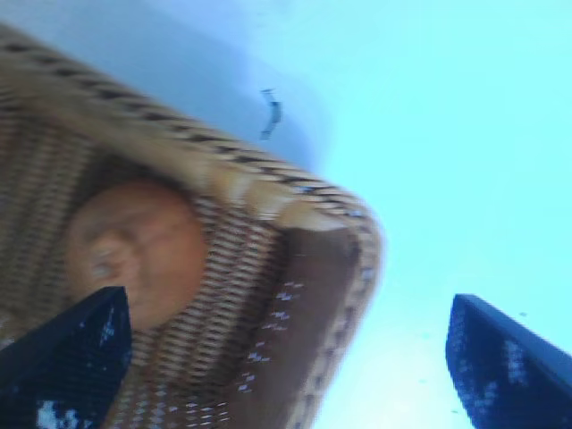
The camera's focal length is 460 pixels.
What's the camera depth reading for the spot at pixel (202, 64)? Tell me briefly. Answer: Estimated at 29.0 centimeters.
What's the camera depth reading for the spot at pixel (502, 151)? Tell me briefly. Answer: Estimated at 31.1 centimeters.
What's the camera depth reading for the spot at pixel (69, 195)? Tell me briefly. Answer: Estimated at 28.8 centimeters.
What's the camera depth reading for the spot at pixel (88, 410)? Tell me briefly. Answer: Estimated at 10.0 centimeters.
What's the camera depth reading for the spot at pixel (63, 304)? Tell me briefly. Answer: Estimated at 28.0 centimeters.
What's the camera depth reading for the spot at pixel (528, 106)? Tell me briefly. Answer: Estimated at 31.0 centimeters.
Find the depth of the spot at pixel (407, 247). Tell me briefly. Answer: Depth: 31.0 centimeters.
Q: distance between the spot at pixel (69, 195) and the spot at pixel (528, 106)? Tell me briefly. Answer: I'd say 30.5 centimeters.
